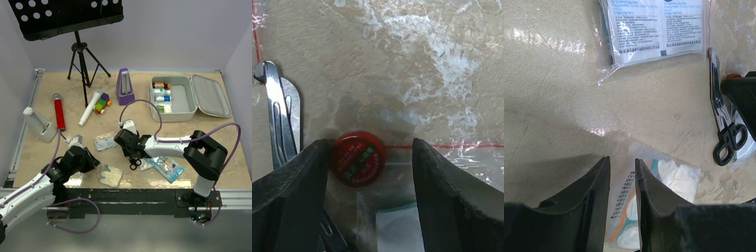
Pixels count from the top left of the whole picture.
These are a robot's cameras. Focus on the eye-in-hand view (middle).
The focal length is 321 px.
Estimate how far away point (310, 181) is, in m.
0.11
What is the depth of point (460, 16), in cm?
14.1
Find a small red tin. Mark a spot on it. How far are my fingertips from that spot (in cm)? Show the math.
Where the fingertips would meet: pixel (368, 146), depth ≈ 14.9 cm
Small red tin: pixel (358, 158), depth ≈ 14.7 cm
Forward = object depth − fingertip depth = 14.7 − 14.9 = -0.2 cm
Right of the fingertips ≈ -0.4 cm
Down from the fingertips ≈ 0.5 cm
Total distance = √(forward² + right² + down²) = √((-0.2)² + (-0.4)² + 0.5²) = 0.7 cm
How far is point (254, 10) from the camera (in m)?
0.13
